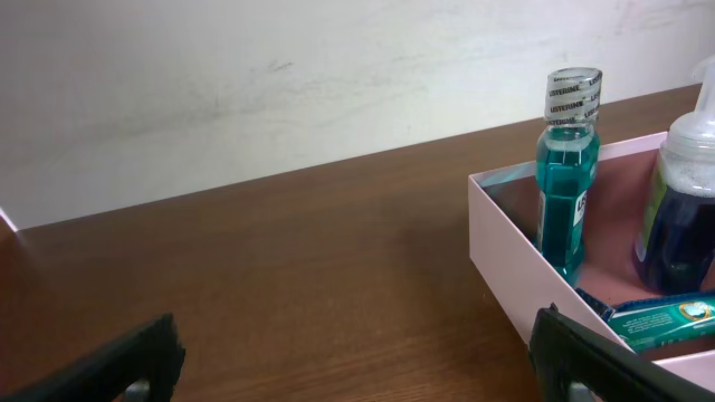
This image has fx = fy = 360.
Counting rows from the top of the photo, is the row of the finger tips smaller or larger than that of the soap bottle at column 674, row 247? Larger.
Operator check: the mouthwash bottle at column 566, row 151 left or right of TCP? Right.
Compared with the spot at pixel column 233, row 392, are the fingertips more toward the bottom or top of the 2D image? Top.
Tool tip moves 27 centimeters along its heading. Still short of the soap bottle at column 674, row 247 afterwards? No.
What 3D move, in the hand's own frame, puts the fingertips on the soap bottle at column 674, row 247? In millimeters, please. 227 millimeters right / 71 millimeters down / 147 millimeters forward.
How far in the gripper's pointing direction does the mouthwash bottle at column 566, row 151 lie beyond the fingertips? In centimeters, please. 15.6 centimeters.
